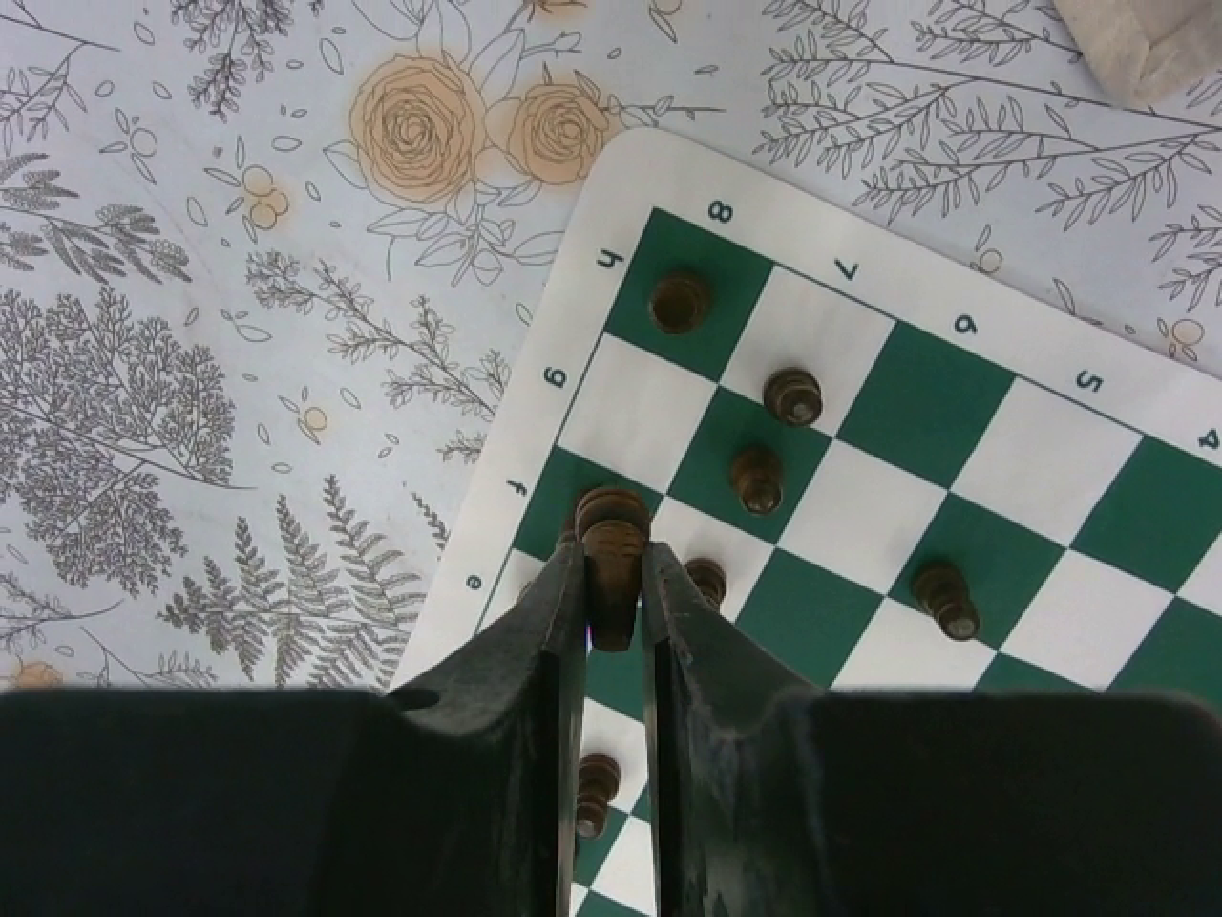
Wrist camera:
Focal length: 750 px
Identify the small dark brown chess pawn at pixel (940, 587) and give its position relative to the camera as x, y, z in centimetres, using the axes x right, y down, z forward.

(9.3, 3.5, 21.5)

